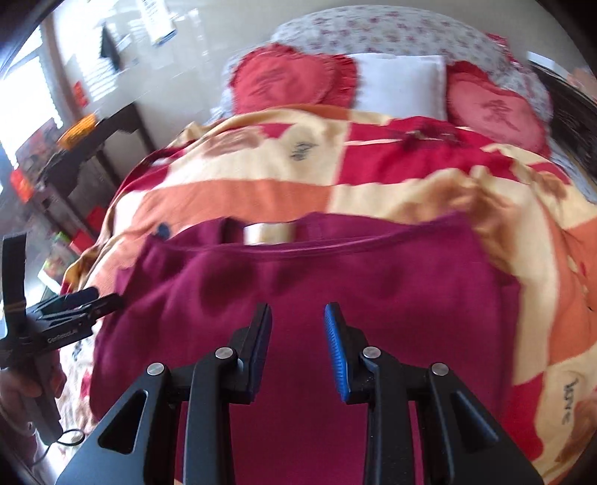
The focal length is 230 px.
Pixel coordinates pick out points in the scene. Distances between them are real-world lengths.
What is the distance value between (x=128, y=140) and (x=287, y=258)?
6.641 feet

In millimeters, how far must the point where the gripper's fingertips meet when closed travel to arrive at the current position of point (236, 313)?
67

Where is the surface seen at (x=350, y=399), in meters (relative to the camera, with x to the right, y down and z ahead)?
(0.017, 0.048, 0.062)

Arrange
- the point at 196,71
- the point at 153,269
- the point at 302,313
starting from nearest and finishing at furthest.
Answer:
the point at 302,313 < the point at 153,269 < the point at 196,71

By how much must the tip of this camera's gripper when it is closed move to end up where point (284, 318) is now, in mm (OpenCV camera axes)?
(-12, 12, 32)

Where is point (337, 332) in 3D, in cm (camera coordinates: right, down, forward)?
(1.6, 3.3, 8.9)

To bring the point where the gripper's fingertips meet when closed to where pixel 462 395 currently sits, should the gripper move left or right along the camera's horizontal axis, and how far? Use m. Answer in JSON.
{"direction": "right", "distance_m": 0.052}

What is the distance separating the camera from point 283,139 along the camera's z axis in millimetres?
317

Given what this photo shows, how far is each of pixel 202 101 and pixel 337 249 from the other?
56.88 inches

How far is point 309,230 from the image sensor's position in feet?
0.643

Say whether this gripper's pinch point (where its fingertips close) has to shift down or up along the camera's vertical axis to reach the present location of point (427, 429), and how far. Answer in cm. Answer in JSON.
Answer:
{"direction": "down", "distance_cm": 2.1}

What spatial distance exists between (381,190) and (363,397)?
7.89 inches

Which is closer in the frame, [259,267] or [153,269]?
[259,267]

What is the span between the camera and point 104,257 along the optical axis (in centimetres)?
29.6

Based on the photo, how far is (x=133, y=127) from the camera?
1161 millimetres

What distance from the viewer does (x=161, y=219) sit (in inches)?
11.11

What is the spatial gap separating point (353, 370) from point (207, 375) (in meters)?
0.049

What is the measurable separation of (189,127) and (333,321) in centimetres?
55.0

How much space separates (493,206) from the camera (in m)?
0.168

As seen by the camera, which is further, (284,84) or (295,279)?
(284,84)

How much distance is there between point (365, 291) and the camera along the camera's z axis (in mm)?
159

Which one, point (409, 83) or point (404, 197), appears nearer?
point (404, 197)

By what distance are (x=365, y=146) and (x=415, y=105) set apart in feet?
1.190

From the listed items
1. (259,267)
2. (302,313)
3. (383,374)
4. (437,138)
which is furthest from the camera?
(437,138)

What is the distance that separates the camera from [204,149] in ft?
1.192

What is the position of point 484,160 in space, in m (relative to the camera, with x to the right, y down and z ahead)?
(0.239, -0.117, 0.208)

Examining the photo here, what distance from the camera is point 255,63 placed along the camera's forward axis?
58.3 centimetres
